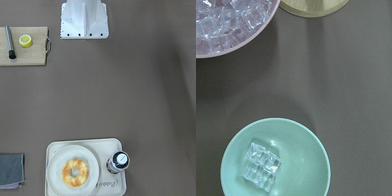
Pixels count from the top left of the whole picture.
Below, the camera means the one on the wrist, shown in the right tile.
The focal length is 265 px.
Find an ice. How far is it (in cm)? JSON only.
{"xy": [262, 166], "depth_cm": 37.3}
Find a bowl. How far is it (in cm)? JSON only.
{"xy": [274, 169], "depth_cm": 37.3}
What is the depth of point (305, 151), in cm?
36.6
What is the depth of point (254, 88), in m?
0.393
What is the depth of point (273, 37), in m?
0.399
